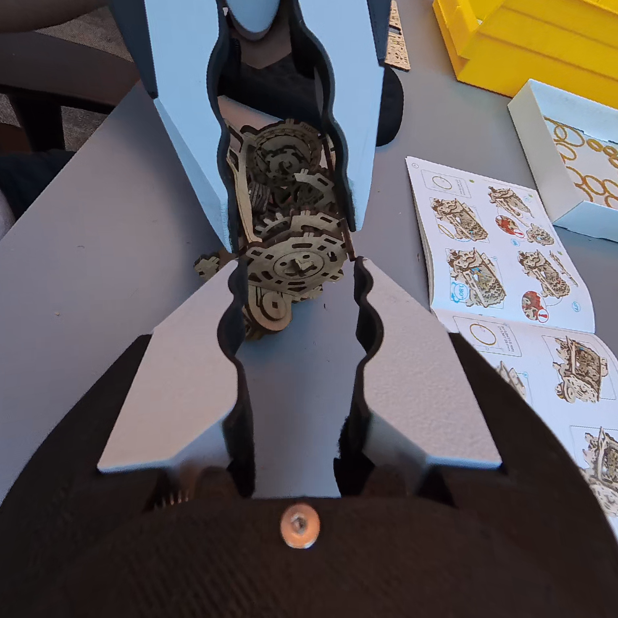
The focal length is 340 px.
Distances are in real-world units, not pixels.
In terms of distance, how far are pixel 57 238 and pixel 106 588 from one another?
19.5cm

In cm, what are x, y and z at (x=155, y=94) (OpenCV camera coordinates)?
(-5.7, -8.0, 11.9)

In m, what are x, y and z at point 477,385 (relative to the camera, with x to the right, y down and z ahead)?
(0.038, 0.017, 0.079)

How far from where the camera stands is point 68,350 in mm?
164

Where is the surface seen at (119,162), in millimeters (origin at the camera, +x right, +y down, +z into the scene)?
(-126, -98, 216)

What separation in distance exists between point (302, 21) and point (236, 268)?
0.307 feet

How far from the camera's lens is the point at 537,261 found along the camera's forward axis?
10.75 inches

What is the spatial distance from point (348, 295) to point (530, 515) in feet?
0.558

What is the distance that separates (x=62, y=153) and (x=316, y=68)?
0.348 meters

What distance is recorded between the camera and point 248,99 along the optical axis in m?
0.268

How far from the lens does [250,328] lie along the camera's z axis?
17.0cm

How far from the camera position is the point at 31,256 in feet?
0.580

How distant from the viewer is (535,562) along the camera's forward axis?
0.172 ft

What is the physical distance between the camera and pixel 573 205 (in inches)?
11.57

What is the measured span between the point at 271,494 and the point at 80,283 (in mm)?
146

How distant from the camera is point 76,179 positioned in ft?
0.663

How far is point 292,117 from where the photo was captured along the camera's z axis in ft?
0.897
